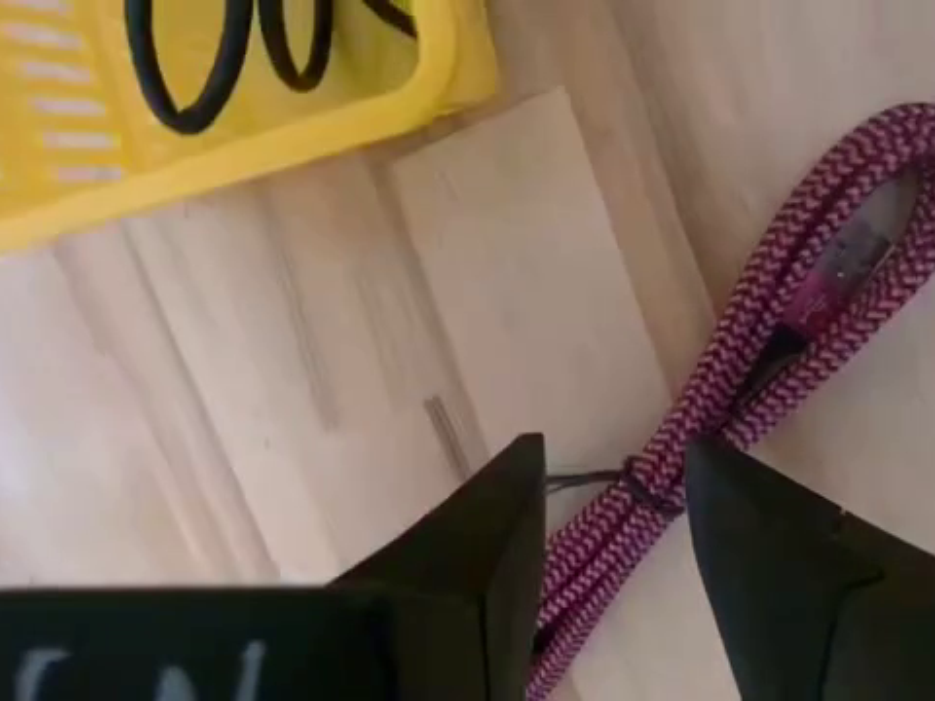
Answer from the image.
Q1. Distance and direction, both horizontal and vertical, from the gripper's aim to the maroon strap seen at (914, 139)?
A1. Right 0.049 m, up 0.054 m

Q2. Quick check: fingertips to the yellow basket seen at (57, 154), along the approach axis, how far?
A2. 0.042 m

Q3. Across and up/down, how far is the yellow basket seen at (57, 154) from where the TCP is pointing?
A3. Left 0.117 m, up 0.050 m

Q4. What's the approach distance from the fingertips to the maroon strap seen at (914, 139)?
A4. 0.015 m

